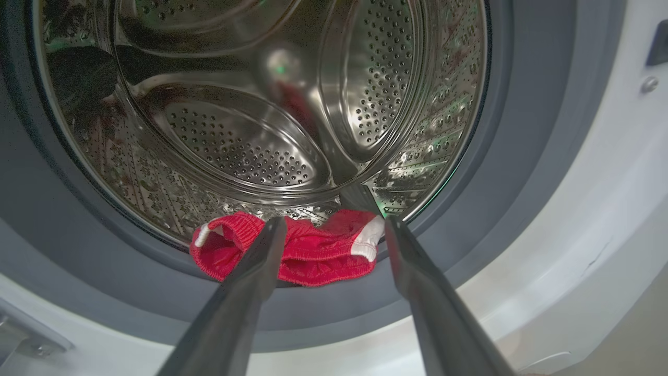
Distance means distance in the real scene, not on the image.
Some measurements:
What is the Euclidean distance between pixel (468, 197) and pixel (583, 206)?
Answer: 2.7 inches.
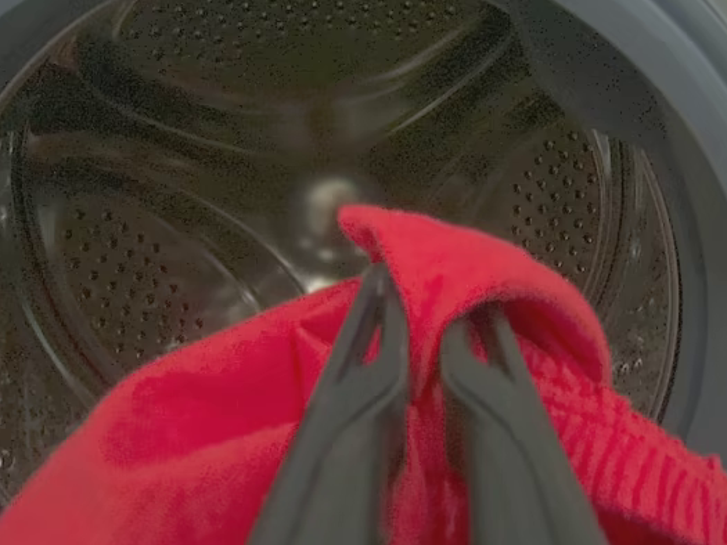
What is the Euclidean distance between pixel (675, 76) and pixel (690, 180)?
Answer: 1.3 inches.
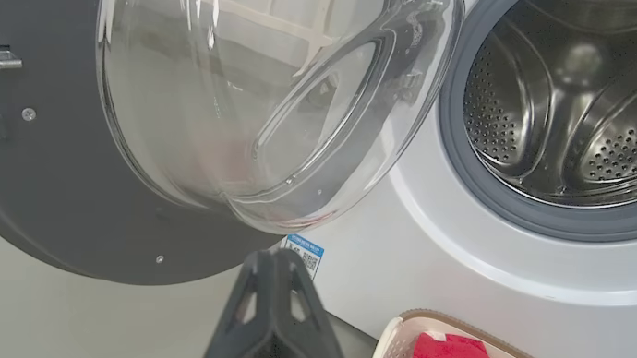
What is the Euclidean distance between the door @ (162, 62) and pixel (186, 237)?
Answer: 6.9 inches.
